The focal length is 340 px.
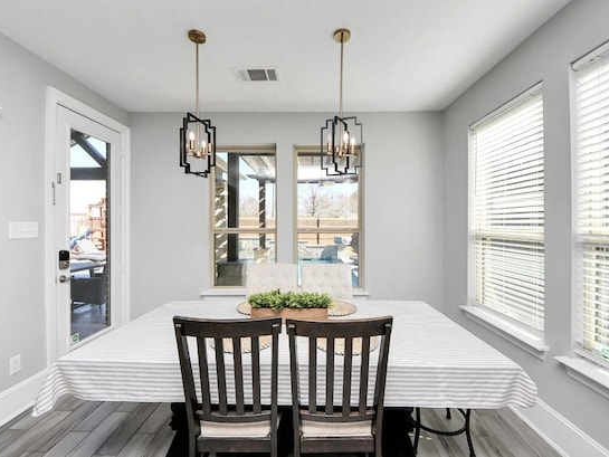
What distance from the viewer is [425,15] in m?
2.04

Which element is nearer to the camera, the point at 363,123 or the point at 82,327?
the point at 82,327

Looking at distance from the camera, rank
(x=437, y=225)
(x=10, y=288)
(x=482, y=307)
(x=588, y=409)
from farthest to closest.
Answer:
(x=437, y=225) → (x=482, y=307) → (x=10, y=288) → (x=588, y=409)

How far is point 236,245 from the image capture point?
13.1 feet

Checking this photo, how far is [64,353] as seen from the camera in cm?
282

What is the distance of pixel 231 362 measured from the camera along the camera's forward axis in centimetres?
153

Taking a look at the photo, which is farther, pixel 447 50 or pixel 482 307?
pixel 482 307

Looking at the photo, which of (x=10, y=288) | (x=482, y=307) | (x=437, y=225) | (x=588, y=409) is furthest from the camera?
(x=437, y=225)

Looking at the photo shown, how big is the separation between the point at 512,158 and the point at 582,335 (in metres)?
1.32

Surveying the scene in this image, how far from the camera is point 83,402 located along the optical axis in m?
2.53

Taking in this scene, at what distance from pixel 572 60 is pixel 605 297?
1.33 m

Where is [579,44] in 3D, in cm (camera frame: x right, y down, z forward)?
(153, -102, 186)

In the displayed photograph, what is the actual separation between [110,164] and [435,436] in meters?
3.72

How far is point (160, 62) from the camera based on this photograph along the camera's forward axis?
104 inches

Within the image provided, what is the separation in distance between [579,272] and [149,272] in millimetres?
3818

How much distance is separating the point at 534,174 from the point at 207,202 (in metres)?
3.09

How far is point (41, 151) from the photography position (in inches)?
103

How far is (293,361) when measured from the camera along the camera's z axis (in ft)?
4.41

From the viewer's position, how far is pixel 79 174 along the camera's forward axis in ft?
10.1

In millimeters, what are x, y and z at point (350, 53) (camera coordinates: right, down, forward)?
(340, -1300, 2490)

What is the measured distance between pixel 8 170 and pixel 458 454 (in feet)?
11.2

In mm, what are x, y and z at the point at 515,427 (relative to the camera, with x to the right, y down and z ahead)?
(1395, 1313, 2214)

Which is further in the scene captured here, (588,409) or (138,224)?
(138,224)
